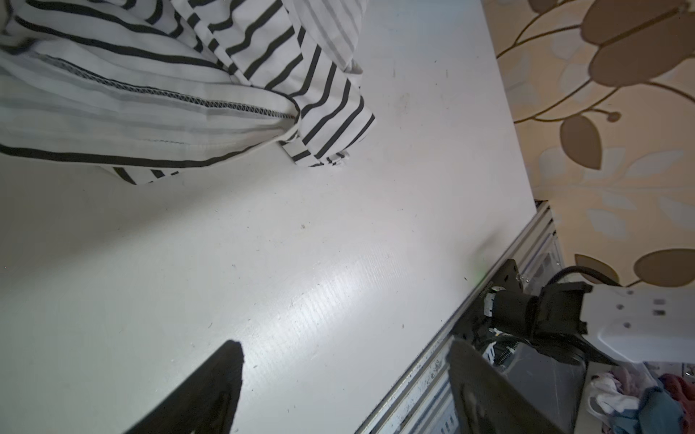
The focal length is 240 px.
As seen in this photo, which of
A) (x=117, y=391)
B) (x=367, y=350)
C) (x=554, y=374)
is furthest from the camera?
(x=554, y=374)

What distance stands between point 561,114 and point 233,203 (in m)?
0.618

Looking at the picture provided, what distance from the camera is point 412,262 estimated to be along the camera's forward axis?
0.331 m

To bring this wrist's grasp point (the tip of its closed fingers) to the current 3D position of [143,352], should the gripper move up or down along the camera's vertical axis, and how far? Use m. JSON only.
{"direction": "down", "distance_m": 0.046}

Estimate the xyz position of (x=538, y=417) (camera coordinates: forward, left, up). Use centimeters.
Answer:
(6.0, -4.8, -4.6)

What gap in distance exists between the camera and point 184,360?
0.198 metres

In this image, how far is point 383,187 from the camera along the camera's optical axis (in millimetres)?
311

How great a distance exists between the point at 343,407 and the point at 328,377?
0.131 feet

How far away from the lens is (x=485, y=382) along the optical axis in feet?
0.233

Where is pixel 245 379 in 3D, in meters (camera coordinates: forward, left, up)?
(0.220, 0.092, -0.138)

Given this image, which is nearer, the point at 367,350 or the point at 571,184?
the point at 367,350

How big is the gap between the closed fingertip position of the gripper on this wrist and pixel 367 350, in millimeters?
219

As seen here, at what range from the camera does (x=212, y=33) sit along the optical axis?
195mm

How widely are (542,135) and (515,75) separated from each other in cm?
13.4

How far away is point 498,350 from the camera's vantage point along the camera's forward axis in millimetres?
422

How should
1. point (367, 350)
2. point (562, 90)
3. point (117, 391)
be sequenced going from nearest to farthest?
point (117, 391) → point (367, 350) → point (562, 90)

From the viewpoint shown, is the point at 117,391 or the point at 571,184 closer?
the point at 117,391

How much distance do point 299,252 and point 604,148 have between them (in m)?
0.593

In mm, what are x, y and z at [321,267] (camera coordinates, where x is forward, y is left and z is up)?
(262, 27, -51)

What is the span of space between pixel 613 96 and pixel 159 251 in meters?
0.691

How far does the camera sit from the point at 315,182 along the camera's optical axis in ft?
0.864

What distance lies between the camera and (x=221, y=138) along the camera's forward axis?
0.707ft

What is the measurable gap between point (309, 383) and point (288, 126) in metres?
0.242

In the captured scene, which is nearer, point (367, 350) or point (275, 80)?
point (275, 80)

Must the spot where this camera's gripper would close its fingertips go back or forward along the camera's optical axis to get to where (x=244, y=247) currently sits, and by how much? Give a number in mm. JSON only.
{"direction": "forward", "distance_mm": 130}

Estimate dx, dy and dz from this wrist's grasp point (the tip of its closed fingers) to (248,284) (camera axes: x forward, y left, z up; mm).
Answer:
(130, 90, -7)

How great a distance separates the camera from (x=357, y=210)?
0.289 metres
